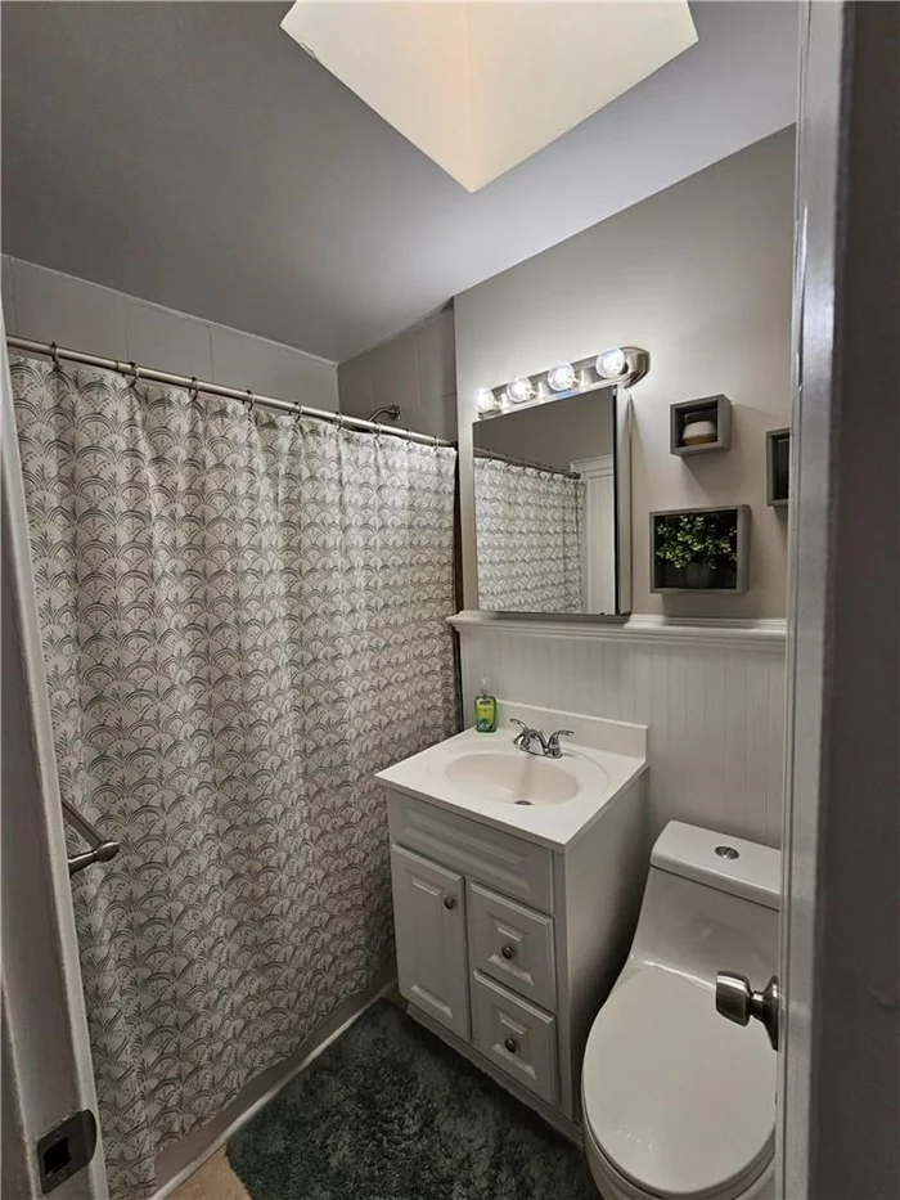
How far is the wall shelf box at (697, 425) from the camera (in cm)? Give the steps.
Endpoints: (669, 424), (732, 424)
Physical size ≈ 16.3 cm
Size in the image = 732 - 669 = 63 px
Focal length ≈ 500 px
Depth = focal length · physical size / size in the image = 500 · 16.3 / 63 = 129.4 cm
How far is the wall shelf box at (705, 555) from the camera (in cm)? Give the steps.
Endpoints: (649, 549), (748, 549)
Physical size ≈ 26.1 cm
Size in the image = 748 - 649 = 99 px
Depth = focal length · physical size / size in the image = 500 · 26.1 / 99 = 131.8 cm
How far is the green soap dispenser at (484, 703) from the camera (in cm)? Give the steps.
Endpoints: (484, 681), (484, 733)
Physical size ≈ 19.2 cm
Size in the image = 733 - 681 = 52 px
Depth = focal length · physical size / size in the image = 500 · 19.2 / 52 = 184.6 cm
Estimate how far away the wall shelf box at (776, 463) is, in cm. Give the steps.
Endpoints: (777, 429), (777, 507)
Physical size ≈ 19.2 cm
Size in the image = 507 - 429 = 78 px
Depth = focal length · physical size / size in the image = 500 · 19.2 / 78 = 123.1 cm
